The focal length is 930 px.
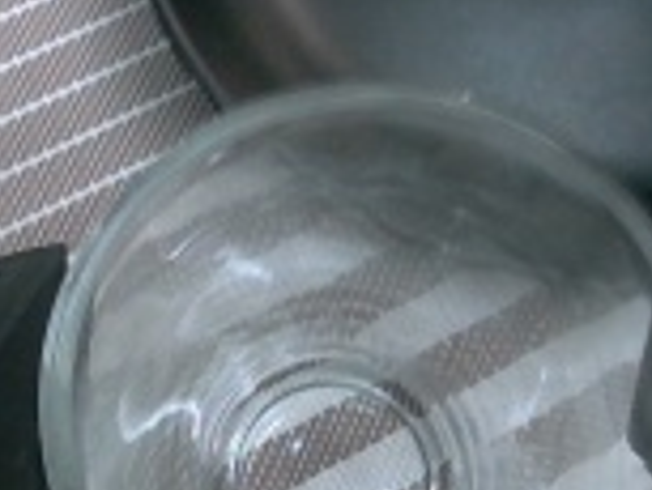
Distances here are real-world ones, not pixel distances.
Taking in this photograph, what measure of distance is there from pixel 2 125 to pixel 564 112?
0.127m

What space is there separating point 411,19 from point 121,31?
6.8cm

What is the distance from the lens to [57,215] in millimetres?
204

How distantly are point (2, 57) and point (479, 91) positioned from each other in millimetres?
111

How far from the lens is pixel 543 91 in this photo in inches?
8.28

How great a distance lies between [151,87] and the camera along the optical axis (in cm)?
21.4

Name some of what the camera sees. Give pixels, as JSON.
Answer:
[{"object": "clear drinking glass", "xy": [381, 415]}]

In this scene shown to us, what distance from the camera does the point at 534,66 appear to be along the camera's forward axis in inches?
8.37

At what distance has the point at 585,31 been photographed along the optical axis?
0.707ft

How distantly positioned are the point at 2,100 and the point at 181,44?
0.164 feet

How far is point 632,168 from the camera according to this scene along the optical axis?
20.2cm

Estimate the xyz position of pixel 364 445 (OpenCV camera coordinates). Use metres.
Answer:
(0.007, 0.040, 0.182)

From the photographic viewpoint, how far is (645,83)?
21.1cm

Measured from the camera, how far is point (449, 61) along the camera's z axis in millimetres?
212

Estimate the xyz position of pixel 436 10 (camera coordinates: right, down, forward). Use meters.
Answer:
(0.025, -0.054, 0.216)
